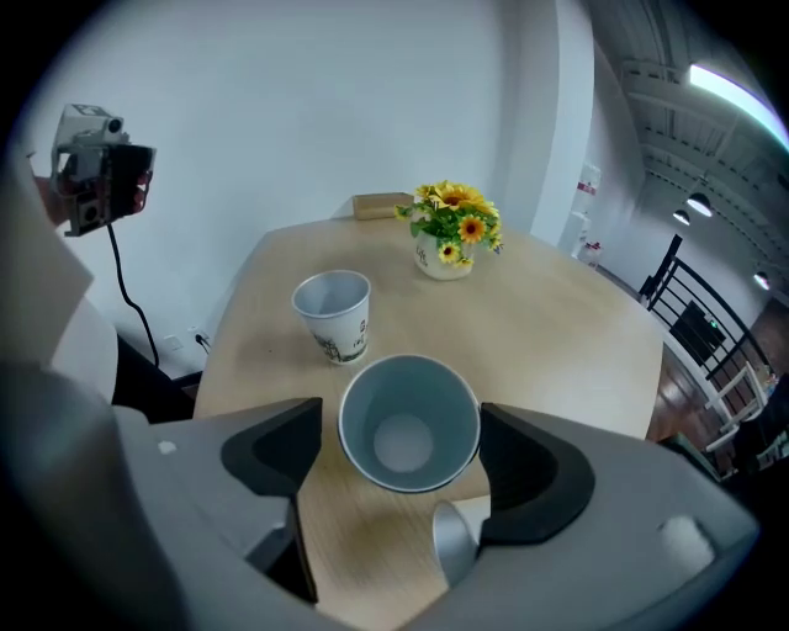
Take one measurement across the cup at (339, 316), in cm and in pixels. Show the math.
True size ≈ 6.0 cm
Opposite edges: (301, 316), (367, 316)
Size in the image = 367 - 301 = 66 px
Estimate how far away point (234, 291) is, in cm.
31.9
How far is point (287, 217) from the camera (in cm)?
62.9
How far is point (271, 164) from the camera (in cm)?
48.5
